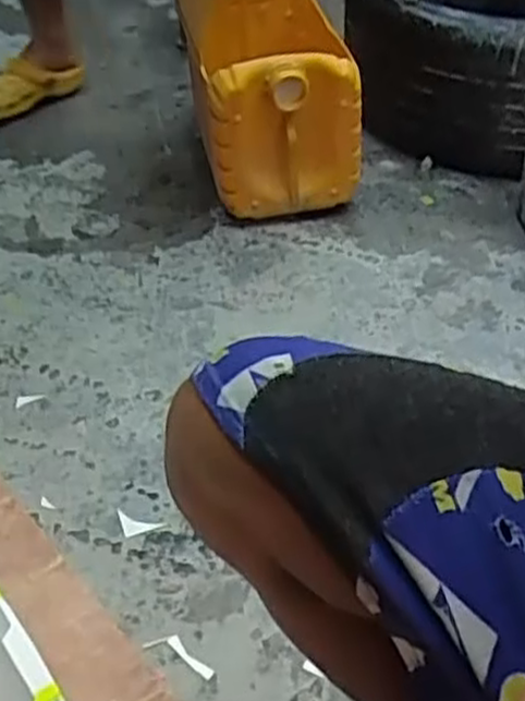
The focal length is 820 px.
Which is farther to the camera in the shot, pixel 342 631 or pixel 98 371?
pixel 98 371

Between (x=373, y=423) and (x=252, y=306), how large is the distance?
2.669 ft

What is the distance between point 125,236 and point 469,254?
1.789 feet

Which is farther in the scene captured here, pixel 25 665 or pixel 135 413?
pixel 135 413

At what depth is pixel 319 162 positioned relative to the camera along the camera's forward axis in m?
1.279

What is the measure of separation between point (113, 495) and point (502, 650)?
2.139 feet

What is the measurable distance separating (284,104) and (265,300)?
28.9 centimetres

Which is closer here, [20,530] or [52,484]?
[20,530]

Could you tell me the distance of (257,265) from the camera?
4.136ft

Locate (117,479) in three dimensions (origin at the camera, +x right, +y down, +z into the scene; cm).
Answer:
(-17.2, 15.2, 97.4)

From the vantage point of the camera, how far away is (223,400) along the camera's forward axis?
38.3 centimetres

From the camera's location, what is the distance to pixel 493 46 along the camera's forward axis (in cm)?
126.9

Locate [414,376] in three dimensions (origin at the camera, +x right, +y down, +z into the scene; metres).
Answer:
(0.078, 0.013, 0.417)

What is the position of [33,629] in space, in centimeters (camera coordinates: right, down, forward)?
(-15.7, 19.1, 56.6)

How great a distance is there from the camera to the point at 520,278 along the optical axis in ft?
3.921

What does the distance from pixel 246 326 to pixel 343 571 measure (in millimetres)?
784

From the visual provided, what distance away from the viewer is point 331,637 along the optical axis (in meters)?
0.425

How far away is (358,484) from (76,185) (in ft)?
3.977

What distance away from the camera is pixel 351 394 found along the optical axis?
0.392 meters

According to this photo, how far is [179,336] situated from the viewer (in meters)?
1.152

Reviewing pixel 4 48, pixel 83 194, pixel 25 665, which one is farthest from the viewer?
pixel 4 48

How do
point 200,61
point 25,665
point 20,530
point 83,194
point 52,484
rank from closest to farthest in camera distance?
point 25,665
point 20,530
point 52,484
point 200,61
point 83,194

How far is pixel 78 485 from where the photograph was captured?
0.966 m
